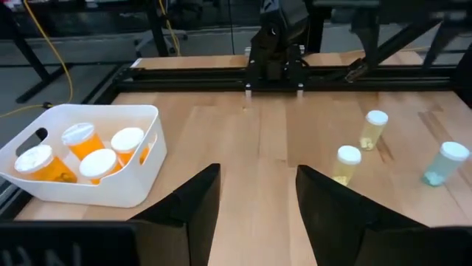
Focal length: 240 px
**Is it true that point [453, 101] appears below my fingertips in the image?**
no

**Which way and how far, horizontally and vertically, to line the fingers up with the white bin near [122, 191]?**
158 mm to the left, 114 mm down

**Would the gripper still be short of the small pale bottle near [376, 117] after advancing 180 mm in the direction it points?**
yes

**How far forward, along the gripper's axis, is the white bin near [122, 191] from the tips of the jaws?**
roughly 163 mm

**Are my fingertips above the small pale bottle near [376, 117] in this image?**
no

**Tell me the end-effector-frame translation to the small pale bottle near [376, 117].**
186 mm to the right, 36 mm down, 230 mm forward

